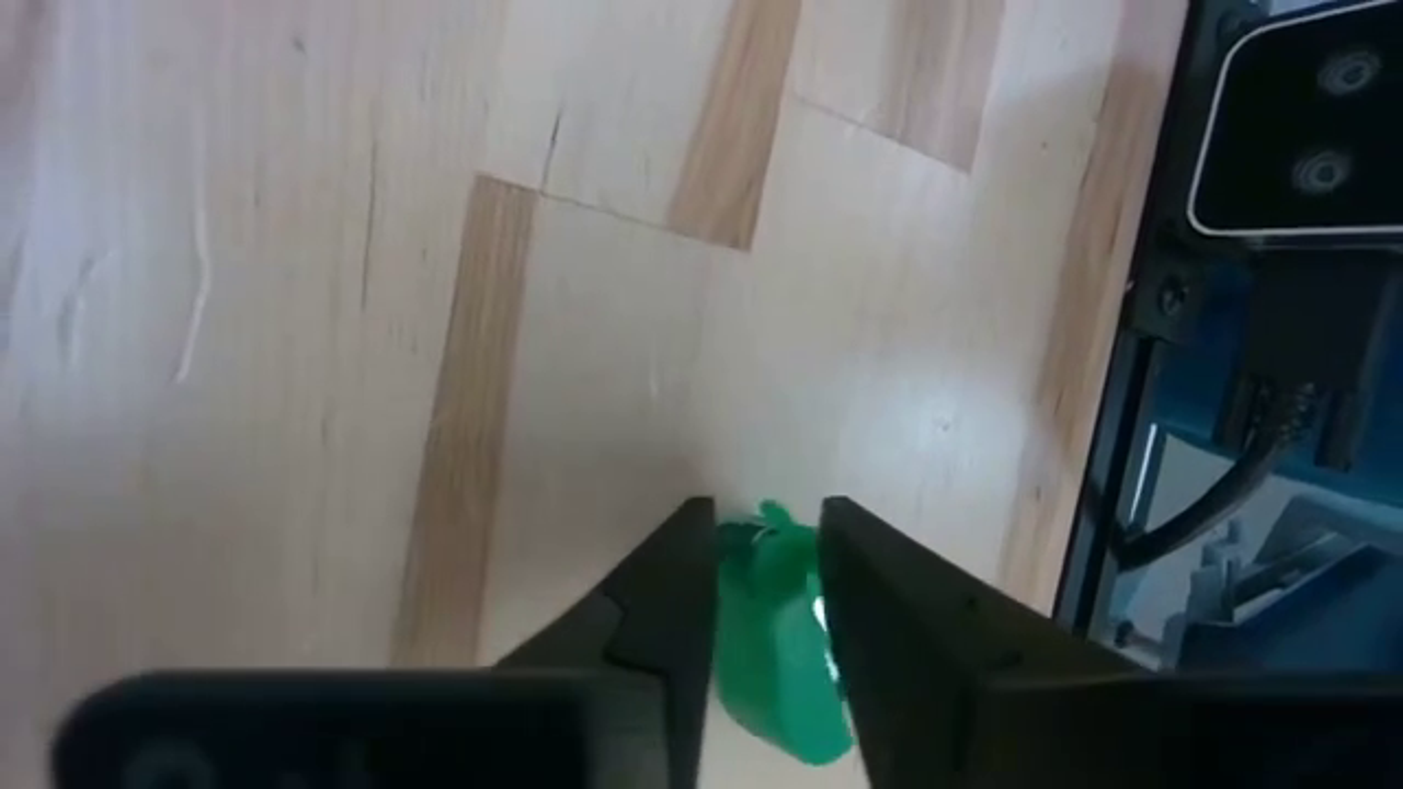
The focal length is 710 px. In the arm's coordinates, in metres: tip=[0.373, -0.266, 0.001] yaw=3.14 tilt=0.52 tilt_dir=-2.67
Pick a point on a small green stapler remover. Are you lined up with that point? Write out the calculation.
Small green stapler remover: at (772, 656)
Spot straight below the gripper: (771, 525)
Gap right in the image ≈ -0.005 m
Gap up in the image ≈ -0.015 m
Image right, in the arm's axes = (cos(yaw), sin(yaw)) = (cos(3.14), sin(3.14)) = (-1.000, 0.002)
Image up, in the arm's axes = (-sin(yaw), cos(yaw)) = (-0.002, -1.000)
Move = gap right · image right + gap up · image up = -0.005 · (-1.000, 0.002) + (-0.015) · (-0.002, -1.000) = (0.005, 0.015) m
Target = tip + move = (0.373, -0.266) + (0.005, 0.015) = (0.378, -0.251) m
Length of the move = √(0.005² + 0.015²) = 0.016 m
Lined up (within 0.02 m)? 0.016 < 0.02, so yes
